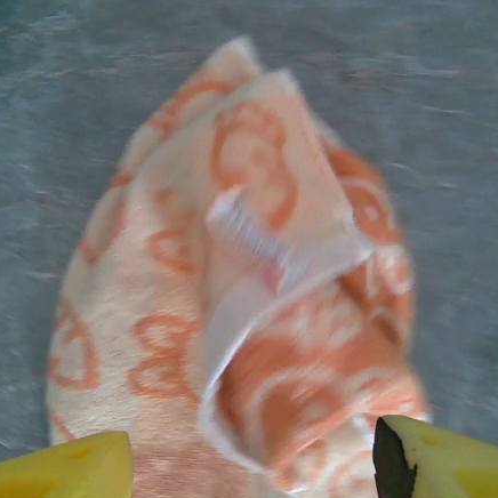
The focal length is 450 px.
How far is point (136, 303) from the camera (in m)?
0.196
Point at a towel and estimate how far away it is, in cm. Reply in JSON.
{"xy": [234, 316], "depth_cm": 16.0}
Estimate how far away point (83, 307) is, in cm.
19.6
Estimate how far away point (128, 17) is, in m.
0.212
